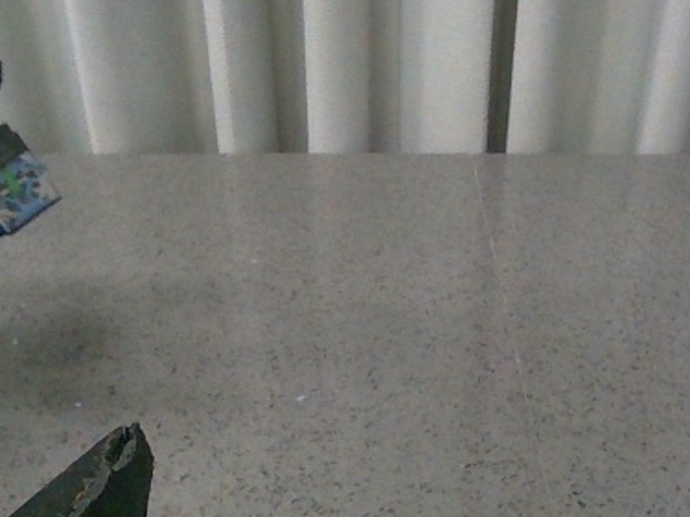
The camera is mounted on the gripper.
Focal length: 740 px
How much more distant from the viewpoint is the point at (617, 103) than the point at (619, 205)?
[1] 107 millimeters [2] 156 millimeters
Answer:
1
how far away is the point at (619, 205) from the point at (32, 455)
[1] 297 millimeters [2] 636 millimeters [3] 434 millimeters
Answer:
3
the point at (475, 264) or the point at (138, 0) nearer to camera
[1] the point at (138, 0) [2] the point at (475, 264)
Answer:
2
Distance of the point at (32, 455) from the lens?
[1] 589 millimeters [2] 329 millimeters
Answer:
2
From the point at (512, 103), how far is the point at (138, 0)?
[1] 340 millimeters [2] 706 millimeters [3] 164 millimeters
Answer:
1
